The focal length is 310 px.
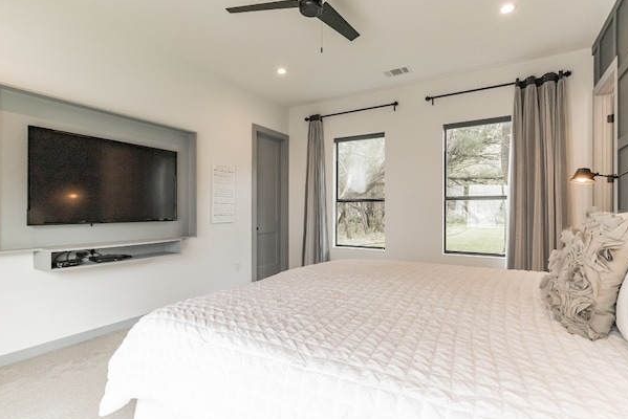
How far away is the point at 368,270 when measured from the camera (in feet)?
7.15

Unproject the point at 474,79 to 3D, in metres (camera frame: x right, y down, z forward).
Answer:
(1.95, -1.59, 3.70)

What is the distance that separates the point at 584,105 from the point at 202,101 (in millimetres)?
4192

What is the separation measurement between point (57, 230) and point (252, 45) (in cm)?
245

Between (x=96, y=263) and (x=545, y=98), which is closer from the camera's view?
(x=96, y=263)

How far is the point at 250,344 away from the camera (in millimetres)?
1022

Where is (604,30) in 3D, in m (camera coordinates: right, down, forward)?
(2.66, -1.64, 2.78)

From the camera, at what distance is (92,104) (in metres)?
2.73

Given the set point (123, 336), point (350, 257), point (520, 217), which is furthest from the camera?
point (350, 257)

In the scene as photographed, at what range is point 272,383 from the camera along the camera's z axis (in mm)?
916

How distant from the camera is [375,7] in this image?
2543 millimetres

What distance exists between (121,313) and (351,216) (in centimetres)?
309

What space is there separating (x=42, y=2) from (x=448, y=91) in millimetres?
4124

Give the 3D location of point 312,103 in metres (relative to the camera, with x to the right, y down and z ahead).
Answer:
(-0.02, -1.70, 4.87)

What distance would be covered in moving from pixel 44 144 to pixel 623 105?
463 centimetres

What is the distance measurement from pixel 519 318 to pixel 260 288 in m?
1.18

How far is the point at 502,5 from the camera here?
2504 mm

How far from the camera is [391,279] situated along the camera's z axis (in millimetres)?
1872

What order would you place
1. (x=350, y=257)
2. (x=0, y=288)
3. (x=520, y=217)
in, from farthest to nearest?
(x=350, y=257) > (x=520, y=217) > (x=0, y=288)

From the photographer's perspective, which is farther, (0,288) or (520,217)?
(520,217)

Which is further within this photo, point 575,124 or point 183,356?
point 575,124

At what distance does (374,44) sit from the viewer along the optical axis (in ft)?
10.2

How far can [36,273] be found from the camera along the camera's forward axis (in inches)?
95.8
